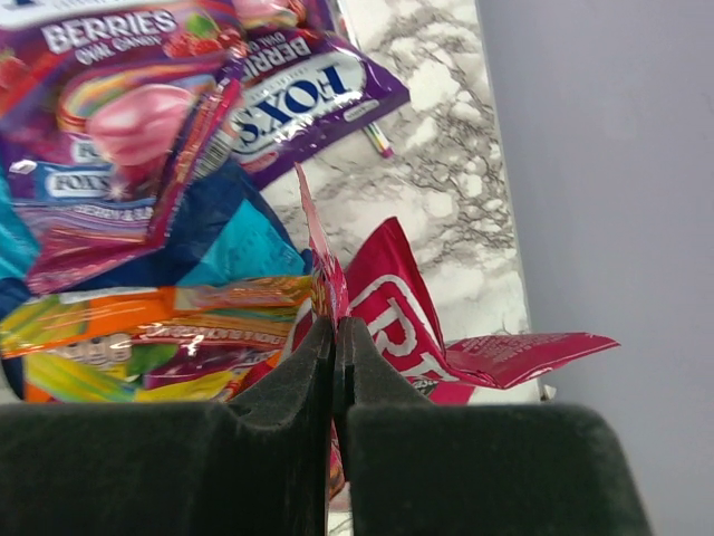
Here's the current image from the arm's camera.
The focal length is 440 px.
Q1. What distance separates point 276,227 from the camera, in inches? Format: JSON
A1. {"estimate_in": 11.0}

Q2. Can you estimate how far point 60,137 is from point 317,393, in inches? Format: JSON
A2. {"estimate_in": 7.2}

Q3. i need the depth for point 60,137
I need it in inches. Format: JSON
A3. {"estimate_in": 7.5}

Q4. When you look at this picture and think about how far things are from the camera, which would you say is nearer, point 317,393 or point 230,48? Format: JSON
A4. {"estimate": "point 317,393"}

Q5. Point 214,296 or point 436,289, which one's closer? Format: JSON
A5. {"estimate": "point 214,296"}

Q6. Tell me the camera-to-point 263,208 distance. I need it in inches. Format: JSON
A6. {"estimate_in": 10.8}

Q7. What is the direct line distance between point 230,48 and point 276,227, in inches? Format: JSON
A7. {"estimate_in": 4.2}

